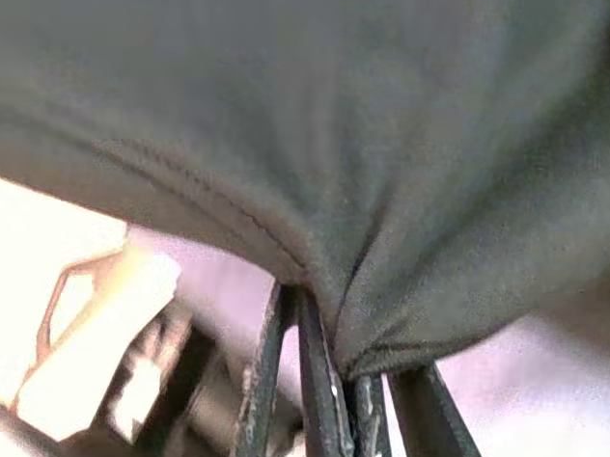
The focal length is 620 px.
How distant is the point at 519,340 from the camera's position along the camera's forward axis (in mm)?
236

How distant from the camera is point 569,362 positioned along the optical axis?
22.9 centimetres

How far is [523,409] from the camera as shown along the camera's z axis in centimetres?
23.5

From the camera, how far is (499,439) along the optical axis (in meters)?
0.237

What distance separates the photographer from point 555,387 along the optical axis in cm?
23.1

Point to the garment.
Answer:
(335, 67)

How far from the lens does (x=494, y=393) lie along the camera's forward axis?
239 mm

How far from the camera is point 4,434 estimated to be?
391mm
